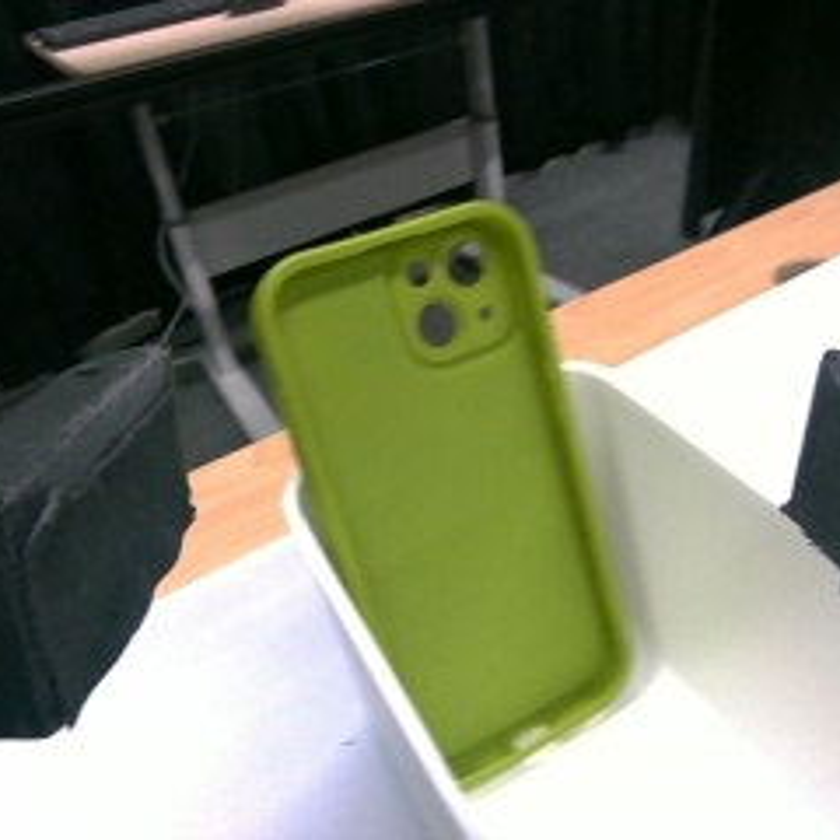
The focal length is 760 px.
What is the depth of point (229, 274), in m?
2.03
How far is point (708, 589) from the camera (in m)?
0.20
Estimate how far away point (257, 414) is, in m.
1.60
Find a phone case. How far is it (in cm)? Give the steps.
Position in the image: (397, 313)
Edges: (377, 233), (531, 750)
Span in the image = sqrt((531 - 377)^2 + (750 - 233)^2) = 539 px
Physical span ≈ 15.3 cm
Depth = focal length * physical span / span in the image = 760 * 15.3 / 539 = 21.6 cm
